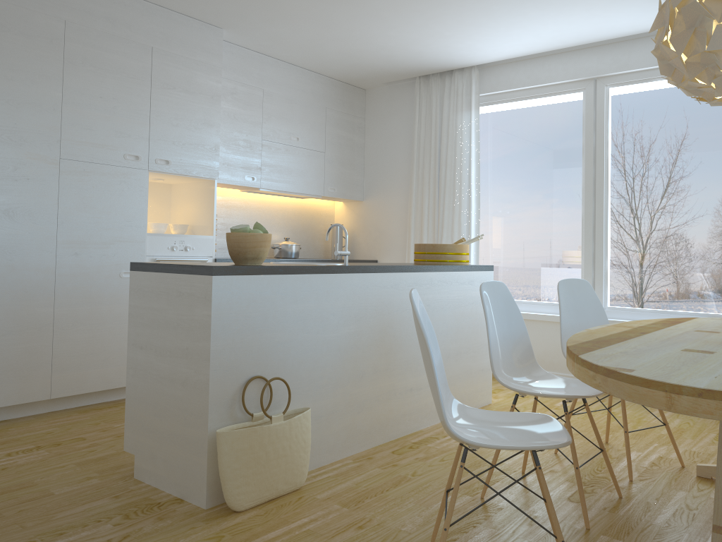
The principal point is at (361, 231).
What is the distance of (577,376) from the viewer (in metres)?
1.82

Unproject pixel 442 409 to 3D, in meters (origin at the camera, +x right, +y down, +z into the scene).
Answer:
(0.24, 0.51, 1.80)

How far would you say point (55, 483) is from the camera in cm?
268

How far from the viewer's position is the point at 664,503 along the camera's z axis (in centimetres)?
260

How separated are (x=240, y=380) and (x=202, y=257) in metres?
2.21

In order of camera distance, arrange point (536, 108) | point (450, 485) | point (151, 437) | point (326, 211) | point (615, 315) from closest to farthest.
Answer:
point (450, 485) → point (151, 437) → point (615, 315) → point (536, 108) → point (326, 211)

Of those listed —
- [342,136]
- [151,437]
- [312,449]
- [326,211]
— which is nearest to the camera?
[151,437]

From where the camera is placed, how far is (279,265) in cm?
275

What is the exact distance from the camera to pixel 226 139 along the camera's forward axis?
5.04m

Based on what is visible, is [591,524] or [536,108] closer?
[591,524]

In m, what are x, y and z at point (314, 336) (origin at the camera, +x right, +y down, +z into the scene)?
(-0.22, 0.49, 2.92)

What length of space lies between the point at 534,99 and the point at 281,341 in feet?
11.8

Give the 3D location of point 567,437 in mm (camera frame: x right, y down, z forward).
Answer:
(620, 618, 1876)

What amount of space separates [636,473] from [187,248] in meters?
3.17

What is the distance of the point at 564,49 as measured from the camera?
5.13 meters

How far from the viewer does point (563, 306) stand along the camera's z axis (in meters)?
3.31

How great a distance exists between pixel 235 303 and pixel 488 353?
89.2 inches

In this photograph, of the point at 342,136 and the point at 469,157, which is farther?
the point at 342,136

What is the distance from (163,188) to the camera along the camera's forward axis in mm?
5021

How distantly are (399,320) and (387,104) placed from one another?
332 centimetres

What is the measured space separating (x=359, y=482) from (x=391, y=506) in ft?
0.94

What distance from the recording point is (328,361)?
118 inches

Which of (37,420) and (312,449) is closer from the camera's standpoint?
(312,449)
